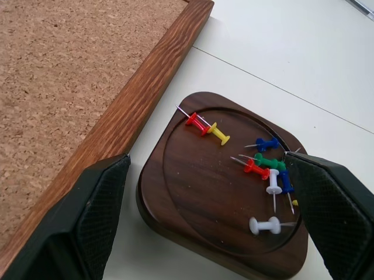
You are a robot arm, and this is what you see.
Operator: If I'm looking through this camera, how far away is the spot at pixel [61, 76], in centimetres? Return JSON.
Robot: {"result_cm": 12}
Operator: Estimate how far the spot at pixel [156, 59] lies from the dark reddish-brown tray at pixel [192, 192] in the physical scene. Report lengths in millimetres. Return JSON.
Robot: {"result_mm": 85}
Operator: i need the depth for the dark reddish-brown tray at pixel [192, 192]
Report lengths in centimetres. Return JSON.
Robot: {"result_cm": 11}
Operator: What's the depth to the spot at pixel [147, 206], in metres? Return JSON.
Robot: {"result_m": 0.10}
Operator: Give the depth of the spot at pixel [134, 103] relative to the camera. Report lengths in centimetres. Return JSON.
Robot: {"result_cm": 12}
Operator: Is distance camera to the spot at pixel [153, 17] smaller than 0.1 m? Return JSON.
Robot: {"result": false}
